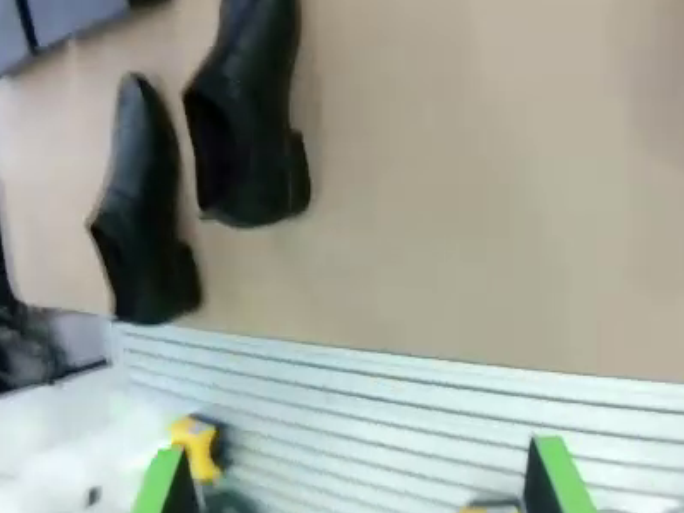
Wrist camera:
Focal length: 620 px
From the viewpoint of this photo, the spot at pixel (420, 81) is 46.6cm away.
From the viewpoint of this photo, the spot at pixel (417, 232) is 49.2cm away.
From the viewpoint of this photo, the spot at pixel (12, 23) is 71.9cm away.
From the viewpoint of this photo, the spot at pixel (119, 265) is 61.6cm away.
